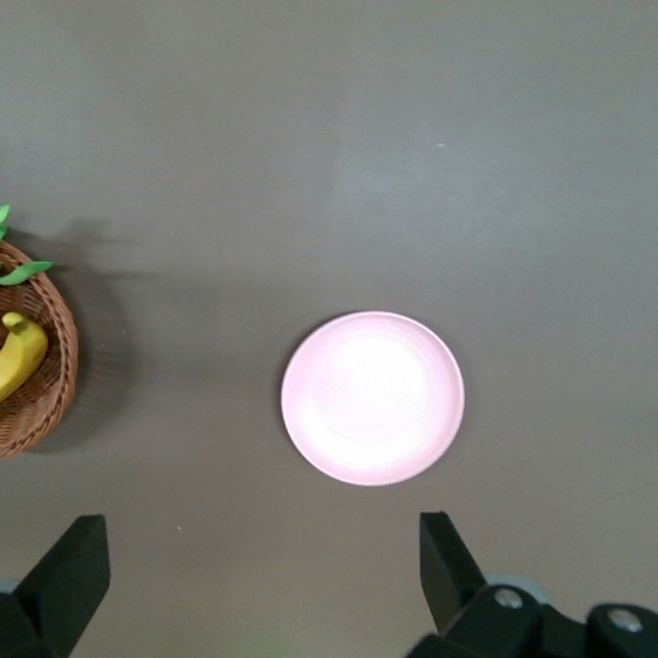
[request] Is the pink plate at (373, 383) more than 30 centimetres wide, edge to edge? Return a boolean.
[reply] False
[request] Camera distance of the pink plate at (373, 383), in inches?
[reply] Roughly 23.1 inches
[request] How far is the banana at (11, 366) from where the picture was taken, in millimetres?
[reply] Roughly 544 millimetres
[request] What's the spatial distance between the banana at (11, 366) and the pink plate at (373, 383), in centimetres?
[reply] Roughly 38.2 centimetres
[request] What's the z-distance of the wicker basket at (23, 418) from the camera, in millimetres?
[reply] Roughly 576 millimetres
